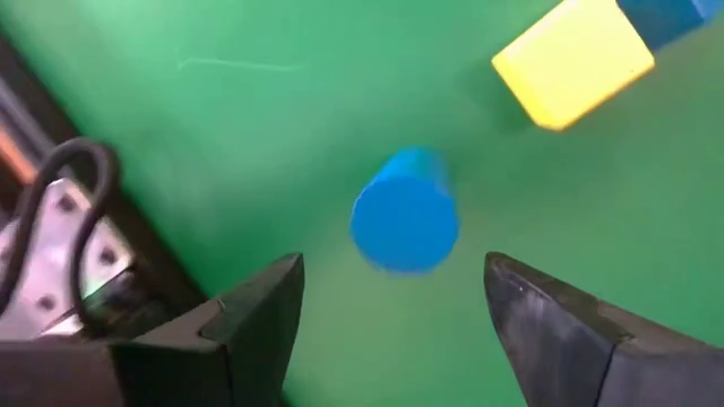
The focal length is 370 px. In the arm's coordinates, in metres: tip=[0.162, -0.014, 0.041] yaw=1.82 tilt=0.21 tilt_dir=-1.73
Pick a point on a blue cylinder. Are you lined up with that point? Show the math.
Blue cylinder: pixel (405, 224)
Going straight down, the gripper lands at: (398, 270)
Gap right in the image: about 0.002 m
Gap up in the image: about 0.017 m
Image right, in the arm's axes = (cos(yaw), sin(yaw)) = (cos(1.82), sin(1.82)) = (-0.247, 0.969)
Image up, in the arm's axes = (-sin(yaw), cos(yaw)) = (-0.969, -0.247)
Move = gap right * image right + gap up * image up = 0.002 * (-0.247, 0.969) + 0.017 * (-0.969, -0.247) = (-0.017, -0.002) m
Target = tip + move = (0.162, -0.014) + (-0.017, -0.002) = (0.145, -0.016) m
Length of the move = sqrt((-0.017)^2 + (-0.002)^2) = 0.017 m
Lined up (within 0.02 m)? 0.017 < 0.02, so yes
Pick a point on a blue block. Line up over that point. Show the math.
Blue block: pixel (664, 18)
Going straight down, the gripper lands at: (398, 270)
Gap right in the image: about 0.079 m
Gap up in the image: about 0.074 m
Image right, in the arm's axes = (cos(yaw), sin(yaw)) = (cos(1.82), sin(1.82)) = (-0.247, 0.969)
Image up, in the arm's axes = (-sin(yaw), cos(yaw)) = (-0.969, -0.247)
Move = gap right * image right + gap up * image up = 0.079 * (-0.247, 0.969) + 0.074 * (-0.969, -0.247) = (-0.091, 0.058) m
Target = tip + move = (0.162, -0.014) + (-0.091, 0.058) = (0.071, 0.044) m
Length of the move = sqrt((-0.091)^2 + 0.058^2) = 0.108 m
Already lined up (within 0.02 m)? 0.108 >= 0.02, so no
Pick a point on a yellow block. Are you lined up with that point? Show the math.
Yellow block: pixel (579, 55)
Going straight down, the gripper lands at: (398, 270)
Gap right in the image: about 0.049 m
Gap up in the image: about 0.061 m
Image right, in the arm's axes = (cos(yaw), sin(yaw)) = (cos(1.82), sin(1.82)) = (-0.247, 0.969)
Image up, in the arm's axes = (-sin(yaw), cos(yaw)) = (-0.969, -0.247)
Move = gap right * image right + gap up * image up = 0.049 * (-0.247, 0.969) + 0.061 * (-0.969, -0.247) = (-0.071, 0.032) m
Target = tip + move = (0.162, -0.014) + (-0.071, 0.032) = (0.091, 0.018) m
Length of the move = sqrt((-0.071)^2 + 0.032^2) = 0.078 m
Lined up (within 0.02 m)? 0.078 >= 0.02, so no
